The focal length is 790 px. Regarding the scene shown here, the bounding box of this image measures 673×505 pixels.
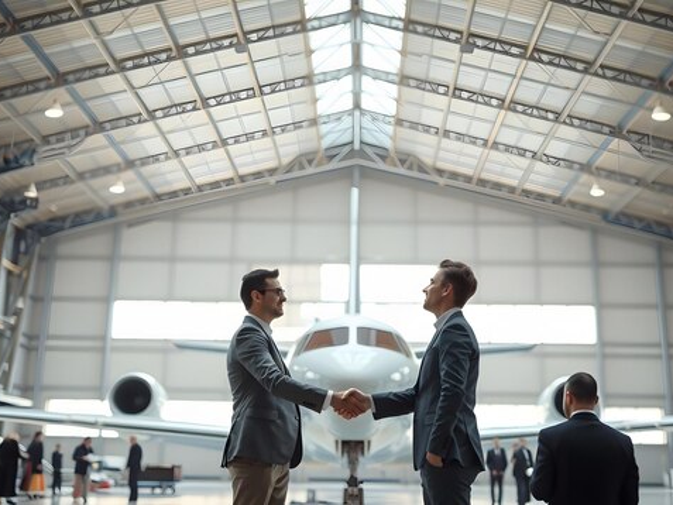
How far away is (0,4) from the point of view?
1909 centimetres

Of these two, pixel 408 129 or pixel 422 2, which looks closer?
pixel 422 2

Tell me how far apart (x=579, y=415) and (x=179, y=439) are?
13.4 m

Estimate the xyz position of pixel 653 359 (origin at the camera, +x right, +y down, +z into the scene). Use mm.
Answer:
(13191, 4426, 32516)

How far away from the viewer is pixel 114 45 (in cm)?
2226

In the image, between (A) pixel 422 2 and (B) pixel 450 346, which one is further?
(A) pixel 422 2

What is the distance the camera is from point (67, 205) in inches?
1296

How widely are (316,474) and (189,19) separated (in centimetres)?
1975

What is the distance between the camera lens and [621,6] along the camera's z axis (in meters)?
19.1

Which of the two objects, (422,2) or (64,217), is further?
(64,217)

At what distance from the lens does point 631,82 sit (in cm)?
2204

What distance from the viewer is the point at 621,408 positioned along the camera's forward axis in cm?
3226

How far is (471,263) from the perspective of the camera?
33856 mm

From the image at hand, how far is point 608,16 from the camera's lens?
62.1ft

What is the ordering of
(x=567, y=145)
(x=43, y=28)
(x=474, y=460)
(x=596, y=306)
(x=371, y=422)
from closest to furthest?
(x=474, y=460) < (x=371, y=422) < (x=43, y=28) < (x=567, y=145) < (x=596, y=306)

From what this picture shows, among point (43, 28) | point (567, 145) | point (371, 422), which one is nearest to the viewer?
point (371, 422)

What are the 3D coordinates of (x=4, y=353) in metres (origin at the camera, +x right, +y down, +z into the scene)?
(-13.10, 3.99, 31.46)

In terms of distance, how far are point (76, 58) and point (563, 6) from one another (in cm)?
1335

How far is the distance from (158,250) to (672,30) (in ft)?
74.6

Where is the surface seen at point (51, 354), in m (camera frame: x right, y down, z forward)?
(-11.97, 4.30, 33.41)

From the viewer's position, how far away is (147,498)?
19.4 m

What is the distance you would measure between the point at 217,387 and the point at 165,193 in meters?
8.59

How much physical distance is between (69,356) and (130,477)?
16.5 meters
